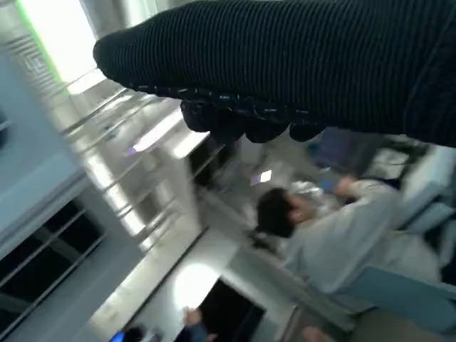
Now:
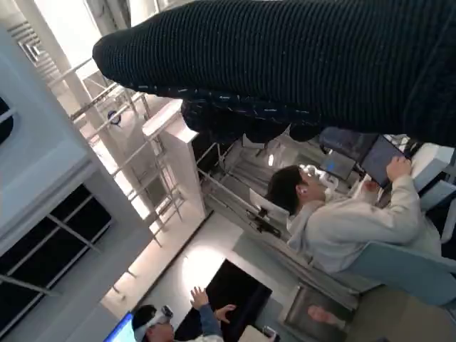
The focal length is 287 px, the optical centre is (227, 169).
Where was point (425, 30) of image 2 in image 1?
on the gripper
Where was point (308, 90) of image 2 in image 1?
on the gripper
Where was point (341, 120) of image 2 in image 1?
on the gripper
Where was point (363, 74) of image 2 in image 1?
on the gripper
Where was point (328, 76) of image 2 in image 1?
on the gripper
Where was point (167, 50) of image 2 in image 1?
on the gripper
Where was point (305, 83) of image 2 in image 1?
on the gripper
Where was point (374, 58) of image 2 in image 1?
on the gripper
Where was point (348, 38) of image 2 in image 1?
on the gripper
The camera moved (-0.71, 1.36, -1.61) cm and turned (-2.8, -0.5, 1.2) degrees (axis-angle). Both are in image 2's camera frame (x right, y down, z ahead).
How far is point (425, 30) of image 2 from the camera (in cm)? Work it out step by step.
Match in image 1: it moves with the camera, so can't triangulate
Estimated depth ~ 5.2 cm
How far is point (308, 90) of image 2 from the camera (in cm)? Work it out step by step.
Match in image 1: it moves with the camera, so can't triangulate
Estimated depth ~ 6.5 cm
